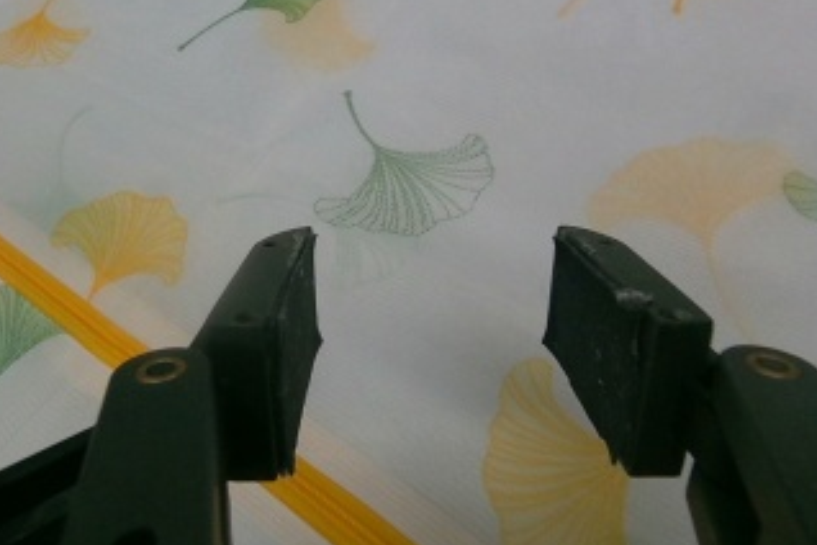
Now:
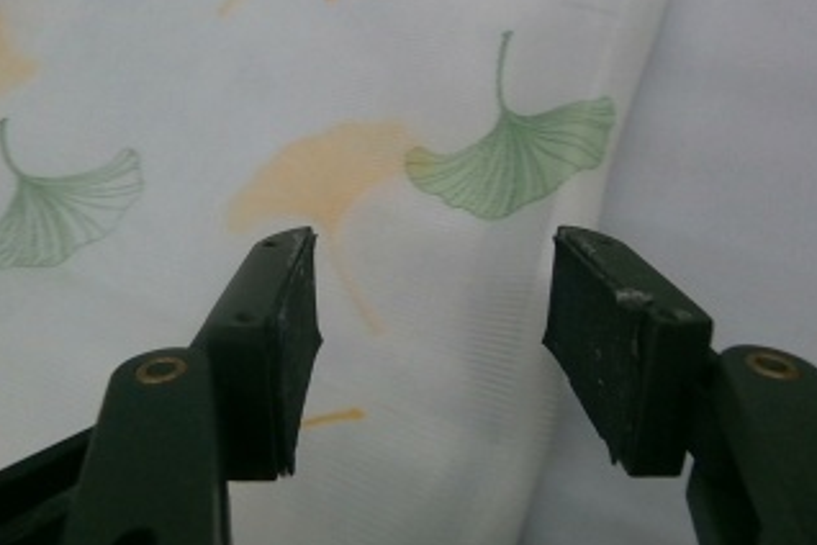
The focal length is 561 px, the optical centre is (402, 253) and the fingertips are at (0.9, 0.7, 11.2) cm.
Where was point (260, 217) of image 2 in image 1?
[625, 218]
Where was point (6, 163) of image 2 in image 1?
[360, 133]
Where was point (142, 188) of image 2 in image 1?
[493, 174]
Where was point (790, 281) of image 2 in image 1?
out of view
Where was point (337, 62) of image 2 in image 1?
[693, 77]
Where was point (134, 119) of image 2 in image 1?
[479, 107]
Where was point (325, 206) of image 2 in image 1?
[696, 218]
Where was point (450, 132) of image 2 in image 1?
out of view
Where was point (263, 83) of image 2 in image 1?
[612, 88]
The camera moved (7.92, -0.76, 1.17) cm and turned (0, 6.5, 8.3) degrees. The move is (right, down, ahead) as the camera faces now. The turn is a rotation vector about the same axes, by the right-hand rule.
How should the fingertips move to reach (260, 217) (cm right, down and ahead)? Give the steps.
Same point in image 1: (625, 218)
Lens distortion: small
With the camera's turn undone = (625, 218) rotated by (0, -6.5, -8.3) degrees = (547, 193)
Disparity in x = 547 - 260 = 287 px
Pixels from centre = 547 - 402 = 145 px
Depth = (focal length · move right - pixels from centre · move ahead) / disparity = (561 · 7.92 - 145 · 1.17) / 287 = (4443.12 - 169.65) / 287 = 4273.47 / 287 = 14.9 cm
Right of the camera = (x - centre x) · depth / focal length = (260 - 402) · 14.9 / 561 = -3.8 cm
Down from the camera = (y - centre y) · depth / focal length = (217 - 253) · 14.9 / 561 = -1.0 cm
Offset = (right, down, depth) - fingertips = (-3.8, -1.0, 14.9) - (0.9, 0.7, 11.2) = (-4.7, -1.7, 3.7) cm
Would closing now pinch that exact spot? no
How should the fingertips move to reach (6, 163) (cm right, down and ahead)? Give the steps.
Same point in image 1: (360, 133)
Lens distortion: small
With the camera's turn undone = (360, 133) rotated by (0, -6.5, -8.3) degrees = (278, 143)
Disparity in x = 278 - 6 = 272 px
Pixels from centre = 278 - 402 = -124 px
Depth = (focal length · move right - pixels from centre · move ahead) / disparity = (561 · 7.92 - (-124) · 1.17) / 272 = (4443.12 - (-145.08)) / 272 = 4588.2 / 272 = 16.9 cm
Right of the camera = (x - centre x) · depth / focal length = (6 - 402) · 16.9 / 561 = -11.9 cm
Down from the camera = (y - centre y) · depth / focal length = (163 - 253) · 16.9 / 561 = -2.7 cm
Offset = (right, down, depth) - fingertips = (-11.9, -2.7, 16.9) - (0.9, 0.7, 11.2) = (-12.8, -3.4, 5.7) cm
Would closing now pinch that exact spot? no
